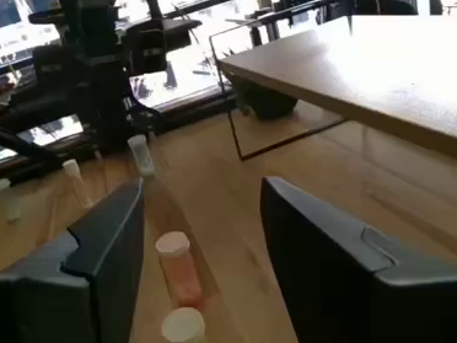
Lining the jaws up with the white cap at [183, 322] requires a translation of 0cm to the left and 14cm down.
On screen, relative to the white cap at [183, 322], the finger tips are higher.
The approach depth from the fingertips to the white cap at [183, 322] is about 9cm.
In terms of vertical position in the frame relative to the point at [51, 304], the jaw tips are further up.
